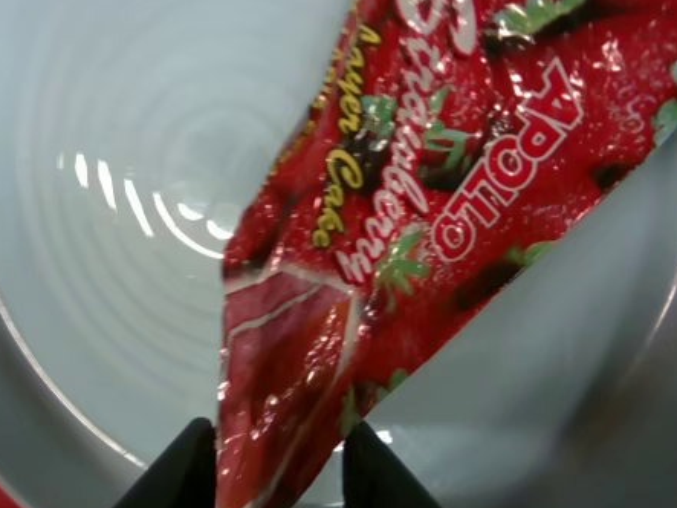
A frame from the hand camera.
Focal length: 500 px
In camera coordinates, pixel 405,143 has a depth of 7.8cm.
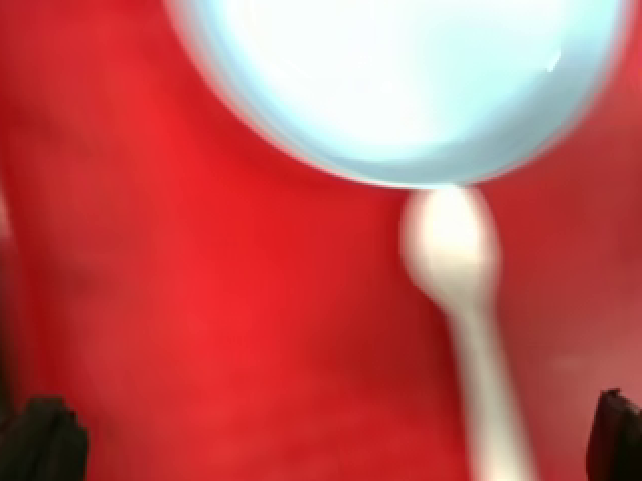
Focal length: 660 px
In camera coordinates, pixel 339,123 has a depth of 25.4cm.
